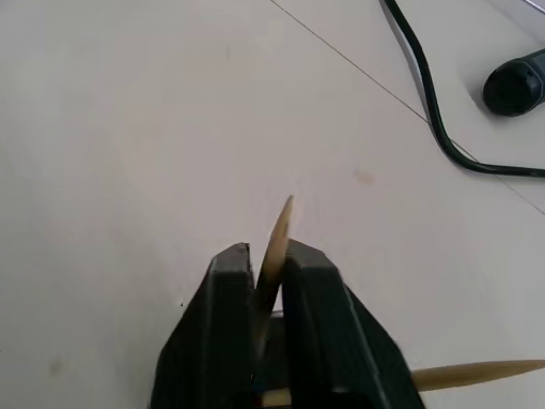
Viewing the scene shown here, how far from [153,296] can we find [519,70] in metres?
0.258

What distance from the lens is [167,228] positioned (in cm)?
20.3

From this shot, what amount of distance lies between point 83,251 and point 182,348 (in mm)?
140

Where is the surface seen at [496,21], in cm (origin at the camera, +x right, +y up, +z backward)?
(17.5, 14.3, -34.4)

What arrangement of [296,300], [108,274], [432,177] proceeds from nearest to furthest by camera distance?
[296,300]
[108,274]
[432,177]

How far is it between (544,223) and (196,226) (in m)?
0.220

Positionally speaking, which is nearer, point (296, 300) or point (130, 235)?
point (296, 300)

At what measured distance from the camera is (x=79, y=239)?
186mm

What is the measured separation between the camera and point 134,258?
7.50 inches

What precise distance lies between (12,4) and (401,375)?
0.889 ft

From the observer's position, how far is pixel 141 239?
7.72 inches

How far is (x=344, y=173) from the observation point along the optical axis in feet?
0.813

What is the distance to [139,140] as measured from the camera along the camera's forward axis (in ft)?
0.712

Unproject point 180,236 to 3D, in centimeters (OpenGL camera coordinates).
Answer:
(-4.5, -1.5, -20.3)

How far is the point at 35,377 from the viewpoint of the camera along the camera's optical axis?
0.153 meters

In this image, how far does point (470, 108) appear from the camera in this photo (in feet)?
0.989

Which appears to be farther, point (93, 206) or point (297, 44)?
point (297, 44)

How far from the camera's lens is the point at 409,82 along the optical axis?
0.973 feet

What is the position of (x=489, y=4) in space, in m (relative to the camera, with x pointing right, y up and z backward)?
(0.173, 0.159, -0.350)

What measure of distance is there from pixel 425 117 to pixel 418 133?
0.63 inches

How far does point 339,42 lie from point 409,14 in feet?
0.233

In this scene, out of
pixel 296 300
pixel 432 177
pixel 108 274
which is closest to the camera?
pixel 296 300

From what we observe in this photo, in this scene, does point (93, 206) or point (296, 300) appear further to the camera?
point (93, 206)
